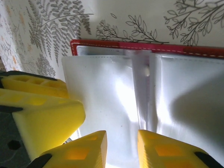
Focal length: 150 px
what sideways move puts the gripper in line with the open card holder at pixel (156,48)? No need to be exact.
Right: 2 cm.

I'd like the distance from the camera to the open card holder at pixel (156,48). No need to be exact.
8 cm.

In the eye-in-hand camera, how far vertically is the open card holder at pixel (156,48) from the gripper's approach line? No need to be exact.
Up: 5 cm.

